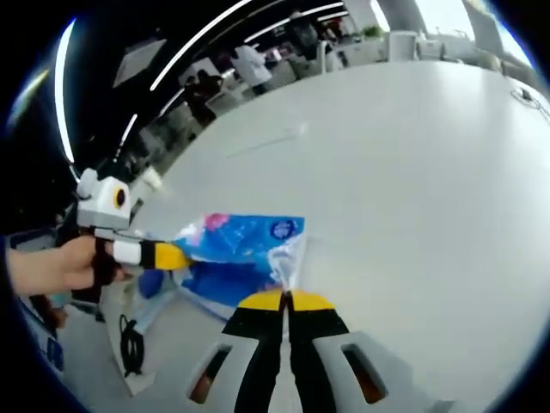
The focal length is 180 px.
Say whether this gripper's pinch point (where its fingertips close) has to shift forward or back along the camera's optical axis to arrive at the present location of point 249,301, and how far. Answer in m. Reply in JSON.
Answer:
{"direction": "back", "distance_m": 0.039}

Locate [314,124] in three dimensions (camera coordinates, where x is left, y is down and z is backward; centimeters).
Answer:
(-5.9, -16.4, -31.8)

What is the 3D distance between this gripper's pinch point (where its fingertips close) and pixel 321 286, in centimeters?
2.1

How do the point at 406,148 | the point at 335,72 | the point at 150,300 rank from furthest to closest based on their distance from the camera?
the point at 335,72 > the point at 150,300 > the point at 406,148

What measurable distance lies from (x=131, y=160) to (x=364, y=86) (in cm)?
544.9

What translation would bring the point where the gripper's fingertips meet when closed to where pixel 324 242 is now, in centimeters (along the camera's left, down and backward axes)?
(-2.6, -2.6, -3.2)

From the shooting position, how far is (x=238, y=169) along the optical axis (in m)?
0.336

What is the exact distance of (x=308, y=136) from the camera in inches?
11.64

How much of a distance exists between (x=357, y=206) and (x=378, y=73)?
1.821 feet

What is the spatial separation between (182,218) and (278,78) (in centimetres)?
421.2

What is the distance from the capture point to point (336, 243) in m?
0.153

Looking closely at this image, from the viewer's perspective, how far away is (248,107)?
2.491ft

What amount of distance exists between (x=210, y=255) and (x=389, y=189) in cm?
18.9

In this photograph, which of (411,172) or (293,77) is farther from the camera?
(293,77)

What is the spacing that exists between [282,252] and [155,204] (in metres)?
0.576

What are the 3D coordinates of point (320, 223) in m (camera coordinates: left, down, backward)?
(-0.036, 0.013, -0.175)

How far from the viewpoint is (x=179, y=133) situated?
3.950m

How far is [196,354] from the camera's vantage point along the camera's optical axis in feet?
0.431

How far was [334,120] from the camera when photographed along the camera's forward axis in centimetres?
29.7

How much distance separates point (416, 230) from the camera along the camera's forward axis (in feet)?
0.401

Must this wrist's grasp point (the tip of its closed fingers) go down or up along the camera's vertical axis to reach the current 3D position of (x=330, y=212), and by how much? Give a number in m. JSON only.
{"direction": "up", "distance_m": 0.053}

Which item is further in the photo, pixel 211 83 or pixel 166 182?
pixel 211 83

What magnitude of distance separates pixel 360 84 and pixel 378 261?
48.1cm

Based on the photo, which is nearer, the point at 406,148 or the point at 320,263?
the point at 320,263

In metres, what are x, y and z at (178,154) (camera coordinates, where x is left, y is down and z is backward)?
(2.841, -1.495, -4.168)

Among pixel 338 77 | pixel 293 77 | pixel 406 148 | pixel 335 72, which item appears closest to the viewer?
pixel 406 148

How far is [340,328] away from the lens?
0.063 metres
